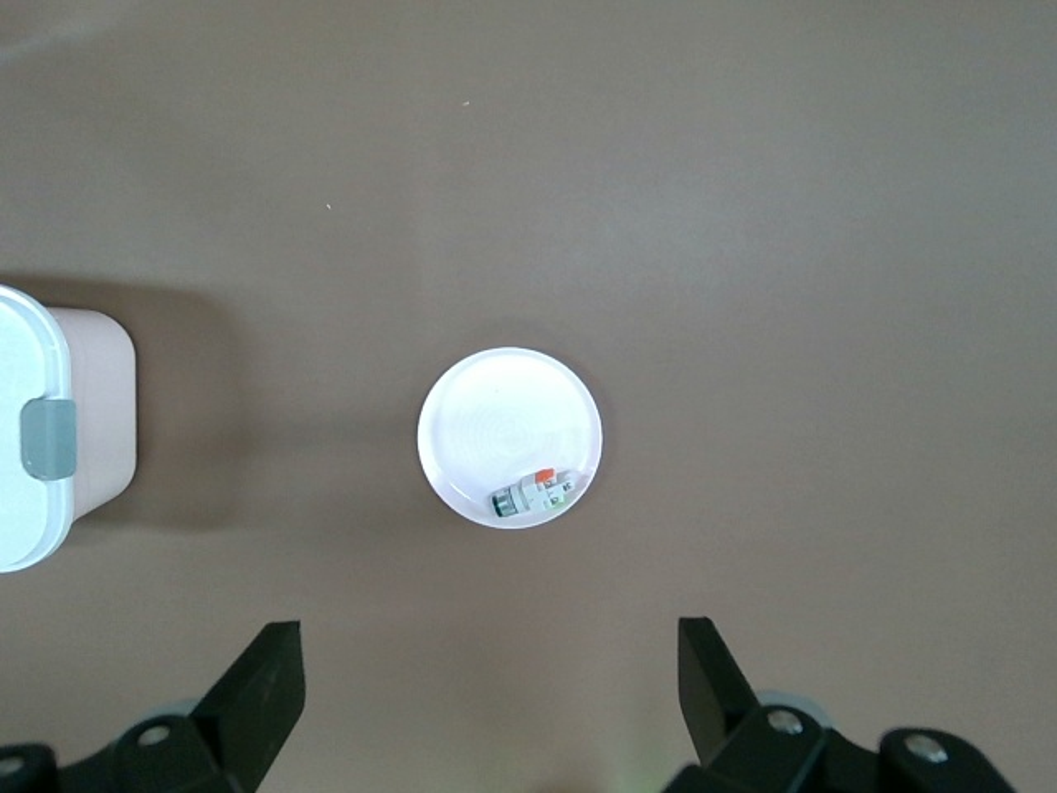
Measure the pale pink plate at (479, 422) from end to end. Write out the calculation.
Actual size ≈ 18.6 cm
Opposite edges: (417, 438), (601, 438)
Size in pixels = 601 - 417 = 184 px
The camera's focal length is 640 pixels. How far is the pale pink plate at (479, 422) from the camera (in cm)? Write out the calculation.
Depth = focal length × actual size / size in pixels = 640 × 18.6 / 184 = 64.7 cm
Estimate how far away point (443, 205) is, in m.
0.628
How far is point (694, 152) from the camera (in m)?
0.616
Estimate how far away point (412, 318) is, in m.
0.643
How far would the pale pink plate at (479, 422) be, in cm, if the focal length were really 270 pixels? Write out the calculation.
Depth = focal length × actual size / size in pixels = 270 × 18.6 / 184 = 27.3 cm
